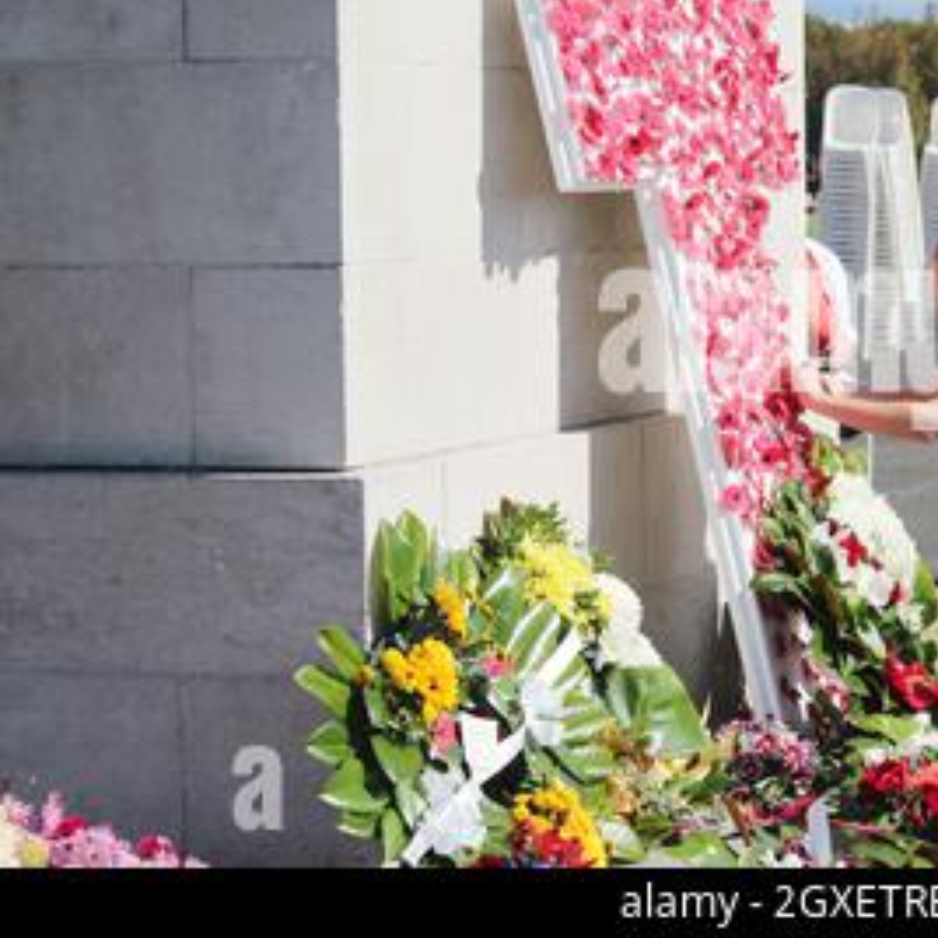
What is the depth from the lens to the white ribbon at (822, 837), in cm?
568.4
